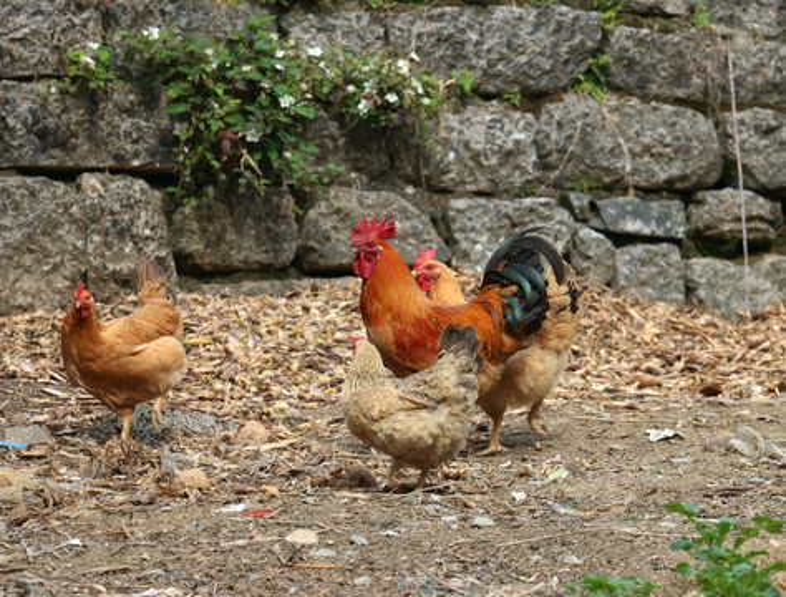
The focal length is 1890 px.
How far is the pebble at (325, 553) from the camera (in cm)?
713.3
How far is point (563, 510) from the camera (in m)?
8.492
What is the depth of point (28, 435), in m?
10.648
